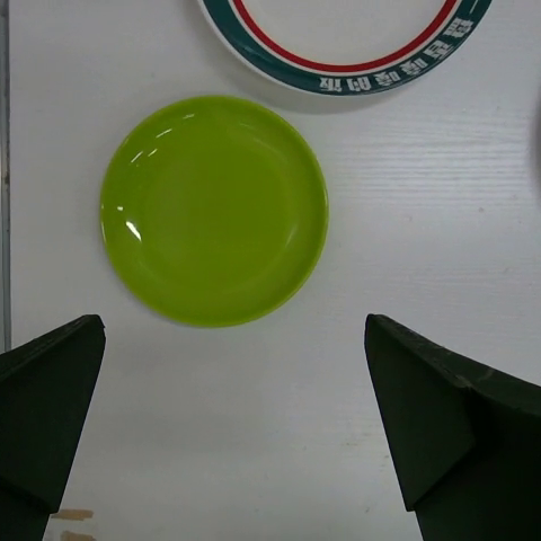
[request] Please work out how wide the lime plate at (x=215, y=194) is.
[reply] 0.151 m
